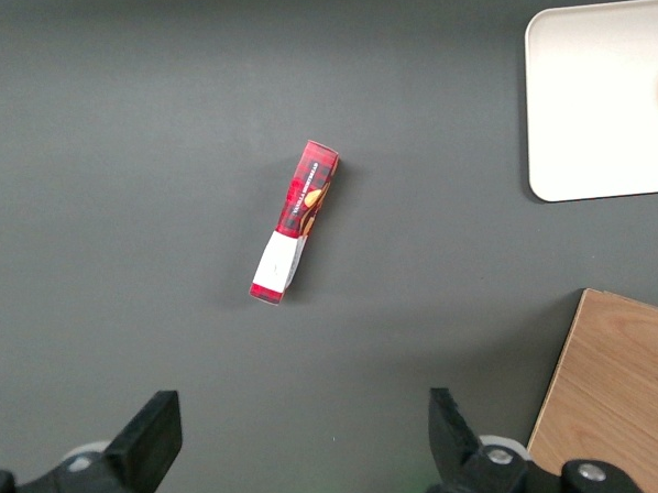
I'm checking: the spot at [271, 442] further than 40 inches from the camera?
Nope.
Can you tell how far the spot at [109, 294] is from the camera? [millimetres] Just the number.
650
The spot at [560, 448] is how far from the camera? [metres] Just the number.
0.604
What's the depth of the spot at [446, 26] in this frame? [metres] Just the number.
0.605
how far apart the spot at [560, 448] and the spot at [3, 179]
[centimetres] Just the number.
90.4
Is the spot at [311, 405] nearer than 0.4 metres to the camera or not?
Nope.
